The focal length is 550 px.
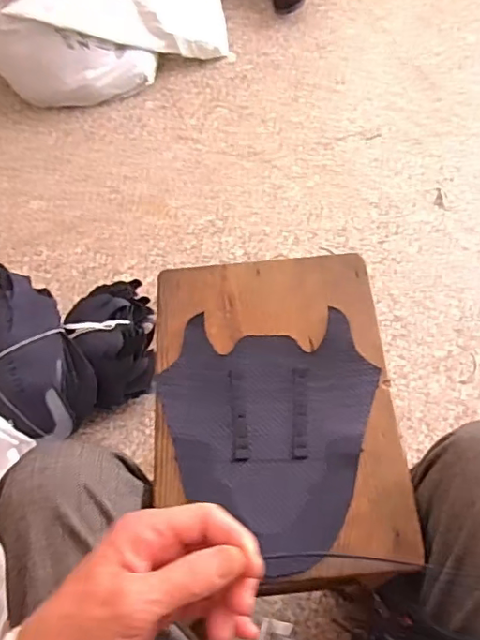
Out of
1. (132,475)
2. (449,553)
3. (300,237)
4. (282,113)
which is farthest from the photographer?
(282,113)

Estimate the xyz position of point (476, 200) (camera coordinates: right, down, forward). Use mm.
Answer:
(508, -253, 1164)

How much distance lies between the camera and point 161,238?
3.869 ft

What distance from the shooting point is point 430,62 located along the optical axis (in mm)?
1409

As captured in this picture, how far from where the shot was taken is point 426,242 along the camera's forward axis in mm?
1117

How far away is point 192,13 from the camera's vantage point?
4.656 feet

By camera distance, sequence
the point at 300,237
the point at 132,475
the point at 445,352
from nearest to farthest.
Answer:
the point at 132,475
the point at 445,352
the point at 300,237

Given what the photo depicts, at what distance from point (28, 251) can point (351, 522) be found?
95.8 centimetres

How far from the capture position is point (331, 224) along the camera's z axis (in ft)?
3.85

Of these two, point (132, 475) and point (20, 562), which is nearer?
point (20, 562)

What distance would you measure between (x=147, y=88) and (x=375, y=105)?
560 millimetres

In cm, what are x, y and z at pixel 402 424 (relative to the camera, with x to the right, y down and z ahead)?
(28.4, 18.2, 92.4)

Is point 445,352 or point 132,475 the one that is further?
point 445,352

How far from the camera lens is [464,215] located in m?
1.14

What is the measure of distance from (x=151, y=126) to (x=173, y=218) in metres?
0.30

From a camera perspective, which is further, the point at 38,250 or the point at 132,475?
the point at 38,250

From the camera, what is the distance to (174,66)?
1.47 m

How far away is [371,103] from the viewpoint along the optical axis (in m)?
1.34

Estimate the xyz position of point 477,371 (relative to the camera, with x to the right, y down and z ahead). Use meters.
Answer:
(0.431, 0.095, 0.961)

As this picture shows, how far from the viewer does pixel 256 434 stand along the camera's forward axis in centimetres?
50.5

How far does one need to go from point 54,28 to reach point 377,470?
1209 millimetres

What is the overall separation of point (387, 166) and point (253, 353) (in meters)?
0.84

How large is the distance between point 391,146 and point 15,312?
0.88m
